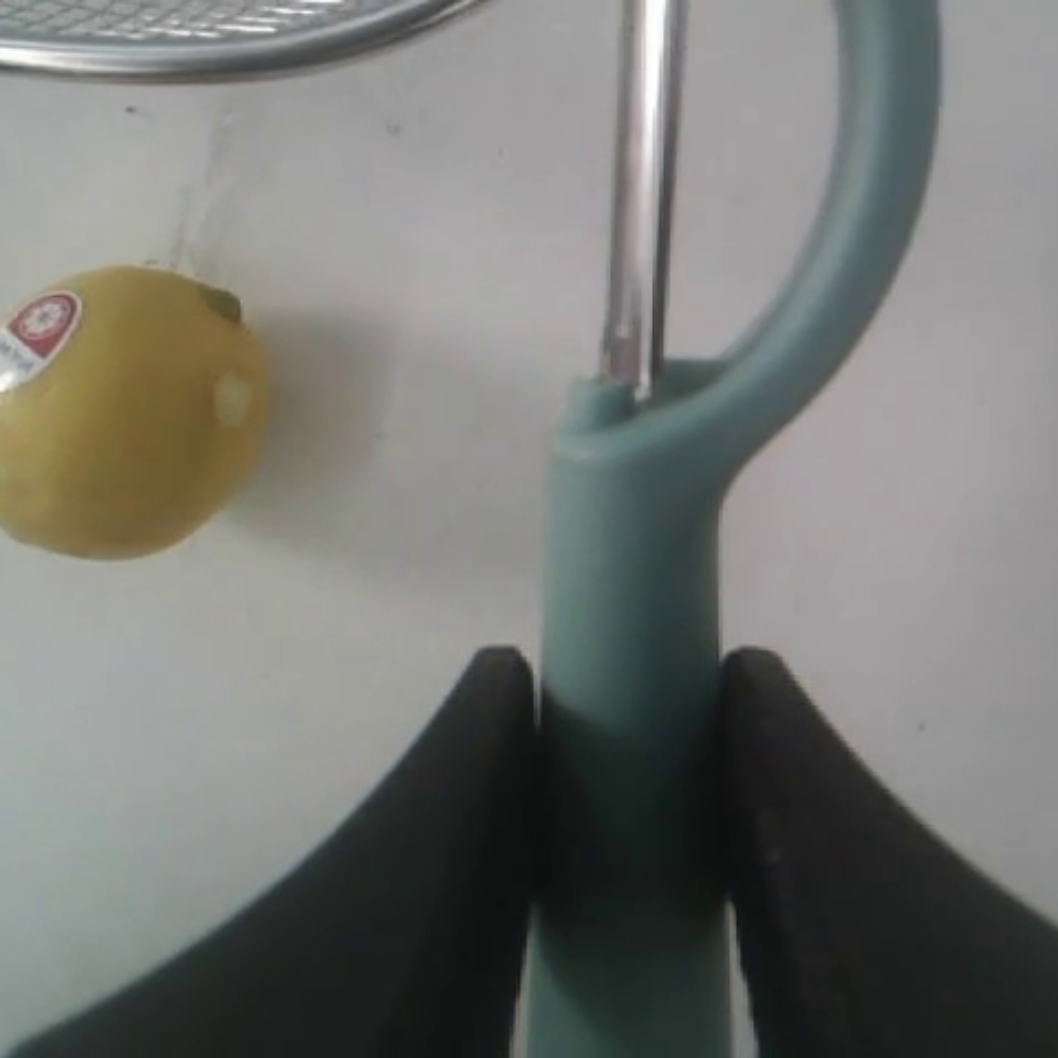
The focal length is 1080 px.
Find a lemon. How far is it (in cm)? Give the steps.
Position in the image: (111, 419)
Edges: (79, 557), (143, 269)
Size in the image = sqrt((143 - 79)**2 + (557 - 269)**2) = 295 px
Physical size ~ 6.0 cm
Depth = focal length * physical size / size in the image = 1080 * 6.0 / 295 = 22.0 cm
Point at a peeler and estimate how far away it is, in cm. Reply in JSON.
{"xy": [580, 816], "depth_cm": 10.6}
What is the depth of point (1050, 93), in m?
0.25
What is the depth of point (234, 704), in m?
0.28
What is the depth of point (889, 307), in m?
0.26
